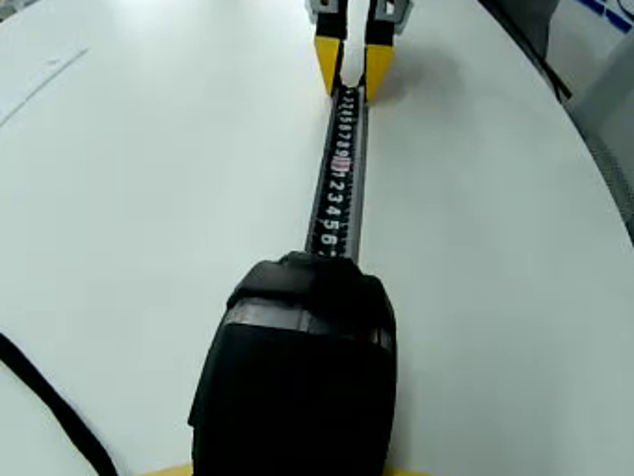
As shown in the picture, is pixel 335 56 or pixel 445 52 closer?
pixel 335 56

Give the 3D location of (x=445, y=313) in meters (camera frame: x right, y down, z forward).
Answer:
(0.066, 0.038, 0.192)

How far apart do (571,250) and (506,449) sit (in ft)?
0.485

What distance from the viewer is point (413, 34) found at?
0.455 m

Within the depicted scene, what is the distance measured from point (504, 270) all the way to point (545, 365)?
61mm

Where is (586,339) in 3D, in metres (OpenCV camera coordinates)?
(0.157, 0.054, 0.184)

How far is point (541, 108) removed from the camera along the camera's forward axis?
35.7 cm

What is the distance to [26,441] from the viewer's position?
5.18 inches

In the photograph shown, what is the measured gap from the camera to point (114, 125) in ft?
0.962

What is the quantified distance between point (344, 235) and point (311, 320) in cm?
13.5

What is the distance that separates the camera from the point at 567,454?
0.142 meters

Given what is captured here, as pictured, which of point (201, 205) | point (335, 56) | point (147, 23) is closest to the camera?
point (201, 205)

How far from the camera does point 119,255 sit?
205 millimetres

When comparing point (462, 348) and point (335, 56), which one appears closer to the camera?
point (462, 348)

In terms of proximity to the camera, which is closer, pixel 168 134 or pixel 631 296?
pixel 631 296

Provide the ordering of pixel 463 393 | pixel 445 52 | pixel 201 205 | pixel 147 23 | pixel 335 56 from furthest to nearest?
pixel 147 23
pixel 445 52
pixel 335 56
pixel 201 205
pixel 463 393

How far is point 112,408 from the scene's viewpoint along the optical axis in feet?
0.491

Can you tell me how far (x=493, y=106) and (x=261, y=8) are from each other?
14.21 inches

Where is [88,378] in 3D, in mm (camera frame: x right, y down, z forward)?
(-110, 65, 157)

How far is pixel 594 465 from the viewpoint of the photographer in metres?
0.137

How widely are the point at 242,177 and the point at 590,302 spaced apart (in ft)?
0.777

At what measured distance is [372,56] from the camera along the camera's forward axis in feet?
0.932

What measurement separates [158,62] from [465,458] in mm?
437
